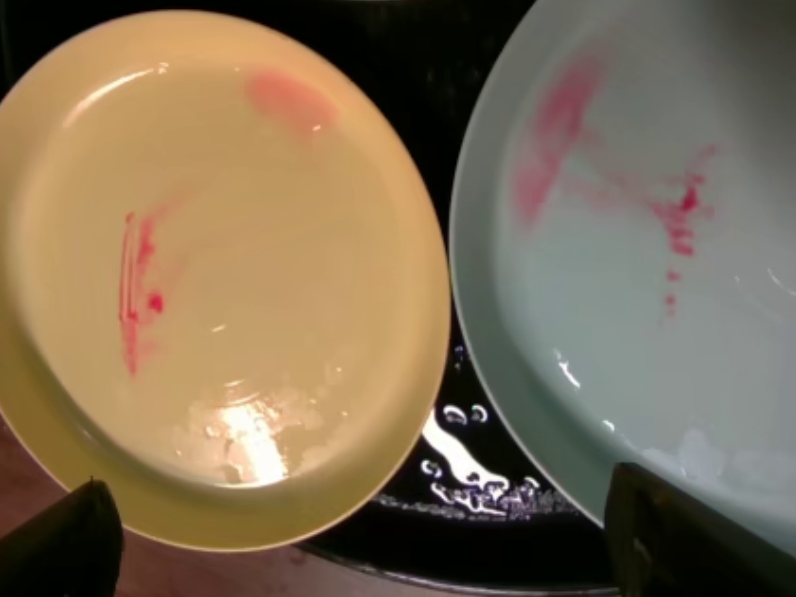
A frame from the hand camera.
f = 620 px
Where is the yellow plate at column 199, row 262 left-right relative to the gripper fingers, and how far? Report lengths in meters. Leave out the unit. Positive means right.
-0.053

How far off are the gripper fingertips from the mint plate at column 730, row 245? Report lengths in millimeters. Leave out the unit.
133

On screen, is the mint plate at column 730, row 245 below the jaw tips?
no

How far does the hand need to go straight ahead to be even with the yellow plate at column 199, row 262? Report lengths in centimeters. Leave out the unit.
13.5

